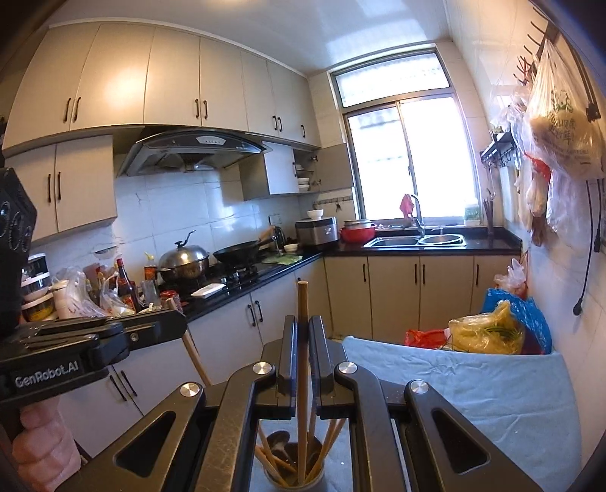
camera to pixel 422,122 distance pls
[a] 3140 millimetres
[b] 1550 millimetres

b

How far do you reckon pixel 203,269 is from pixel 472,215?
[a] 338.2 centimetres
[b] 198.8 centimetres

b

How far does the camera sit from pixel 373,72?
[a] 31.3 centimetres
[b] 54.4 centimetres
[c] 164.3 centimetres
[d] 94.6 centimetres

c

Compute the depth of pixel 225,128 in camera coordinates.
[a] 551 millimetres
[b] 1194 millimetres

b

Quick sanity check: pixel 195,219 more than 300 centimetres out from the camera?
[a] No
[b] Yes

a

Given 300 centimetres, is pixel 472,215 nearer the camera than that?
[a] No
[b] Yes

b

